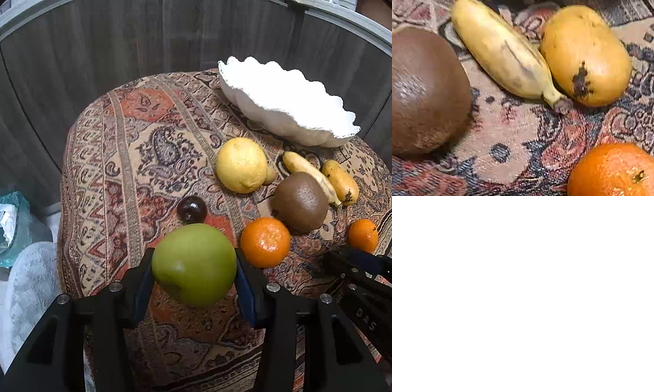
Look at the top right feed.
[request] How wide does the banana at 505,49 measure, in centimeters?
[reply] The estimated width of the banana at 505,49 is 3.0 cm.
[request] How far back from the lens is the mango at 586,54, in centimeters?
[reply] In camera coordinates, the mango at 586,54 has a depth of 13.2 cm.
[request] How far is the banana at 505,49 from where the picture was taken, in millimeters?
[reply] Looking through the camera, the banana at 505,49 is about 149 mm away.
